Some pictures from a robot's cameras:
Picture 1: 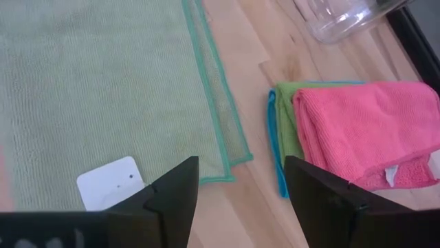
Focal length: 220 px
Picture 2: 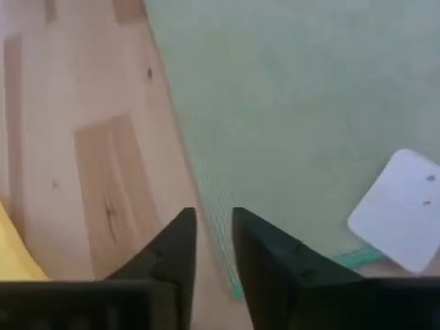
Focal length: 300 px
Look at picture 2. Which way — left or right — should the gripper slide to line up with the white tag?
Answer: right
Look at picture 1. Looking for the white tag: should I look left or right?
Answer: left
